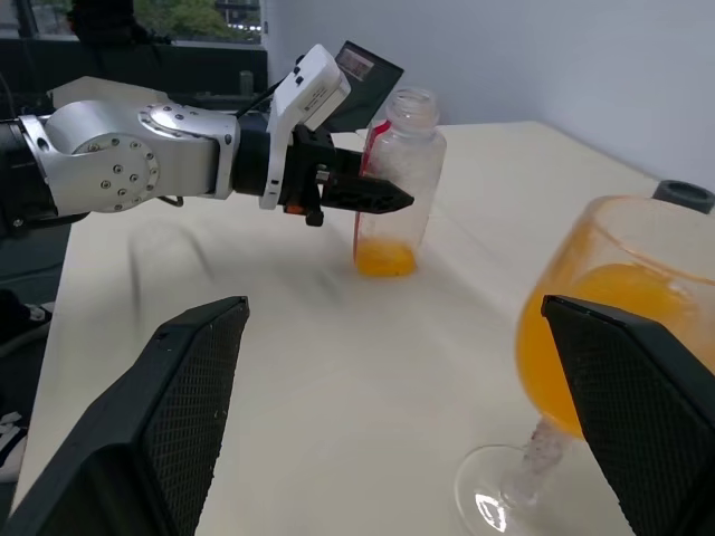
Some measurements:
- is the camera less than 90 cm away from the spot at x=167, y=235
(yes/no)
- yes
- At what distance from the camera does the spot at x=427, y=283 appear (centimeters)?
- The spot at x=427, y=283 sits about 38.5 cm away.
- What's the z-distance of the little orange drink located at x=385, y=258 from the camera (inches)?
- Estimated at 15.6 in.
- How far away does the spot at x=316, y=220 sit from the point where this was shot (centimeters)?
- It's about 36.4 cm away.
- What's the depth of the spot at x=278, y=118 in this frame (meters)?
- It's roughly 0.301 m from the lens.
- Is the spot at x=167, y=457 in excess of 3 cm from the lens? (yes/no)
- yes
